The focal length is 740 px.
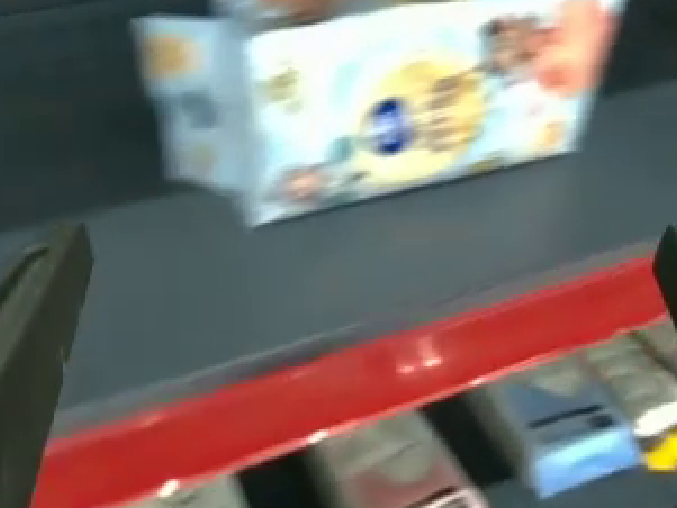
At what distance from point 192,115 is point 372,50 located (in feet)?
0.358

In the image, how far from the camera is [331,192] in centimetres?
40.7

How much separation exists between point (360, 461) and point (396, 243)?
399 mm

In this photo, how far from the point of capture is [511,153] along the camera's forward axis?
0.438 metres

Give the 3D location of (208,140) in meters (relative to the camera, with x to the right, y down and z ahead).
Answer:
(-0.075, -0.065, 0.420)

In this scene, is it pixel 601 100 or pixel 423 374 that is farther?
pixel 601 100

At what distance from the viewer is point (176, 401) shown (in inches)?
12.94

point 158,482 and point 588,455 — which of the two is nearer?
point 158,482

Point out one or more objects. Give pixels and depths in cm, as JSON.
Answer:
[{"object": "shelved wipes pack", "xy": [383, 77], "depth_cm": 37.6}]

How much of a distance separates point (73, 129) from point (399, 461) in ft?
1.471

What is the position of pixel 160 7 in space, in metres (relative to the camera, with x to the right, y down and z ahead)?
(-0.134, -0.184, 0.551)

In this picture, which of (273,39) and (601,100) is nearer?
(273,39)

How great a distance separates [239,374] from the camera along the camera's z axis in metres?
0.336

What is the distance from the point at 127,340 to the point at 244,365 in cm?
6.0

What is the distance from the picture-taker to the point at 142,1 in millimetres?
546

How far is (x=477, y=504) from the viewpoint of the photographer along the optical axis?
699 mm

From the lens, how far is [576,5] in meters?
0.396

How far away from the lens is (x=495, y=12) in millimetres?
381
